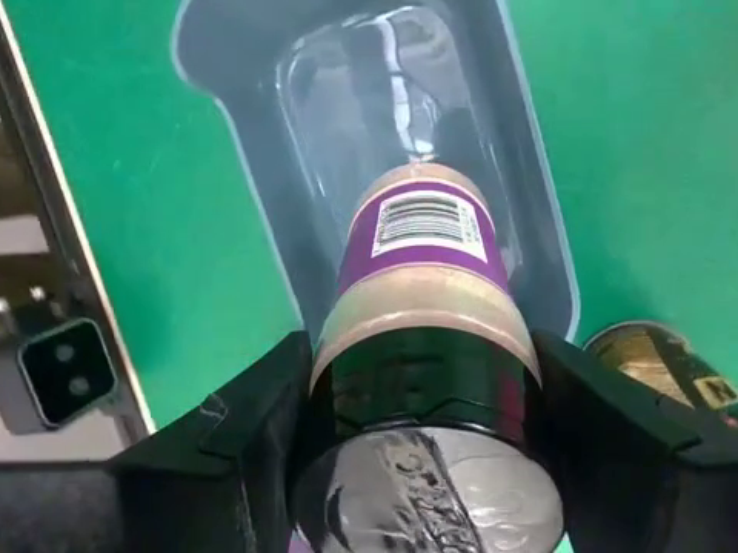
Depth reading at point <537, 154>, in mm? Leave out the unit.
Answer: 146
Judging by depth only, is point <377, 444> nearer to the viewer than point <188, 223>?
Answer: yep
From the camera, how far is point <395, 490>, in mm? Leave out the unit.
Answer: 75
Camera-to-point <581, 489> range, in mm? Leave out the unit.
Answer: 84
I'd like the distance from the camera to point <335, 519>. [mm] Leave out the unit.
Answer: 78
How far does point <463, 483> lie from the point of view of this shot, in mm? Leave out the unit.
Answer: 74
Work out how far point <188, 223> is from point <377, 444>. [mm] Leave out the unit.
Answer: 201
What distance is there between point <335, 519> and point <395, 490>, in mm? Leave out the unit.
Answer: 11
